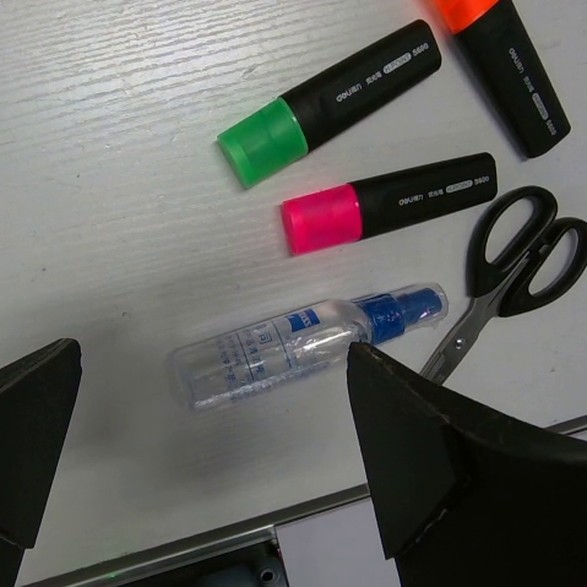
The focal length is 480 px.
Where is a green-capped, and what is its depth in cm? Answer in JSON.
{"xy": [266, 142], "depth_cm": 20.4}
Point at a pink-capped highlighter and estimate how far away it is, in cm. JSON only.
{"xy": [362, 210], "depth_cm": 21.8}
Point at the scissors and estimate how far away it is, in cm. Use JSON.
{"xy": [498, 283], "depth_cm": 24.8}
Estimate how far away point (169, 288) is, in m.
0.230
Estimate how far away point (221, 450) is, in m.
0.256
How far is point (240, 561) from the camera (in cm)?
27.2
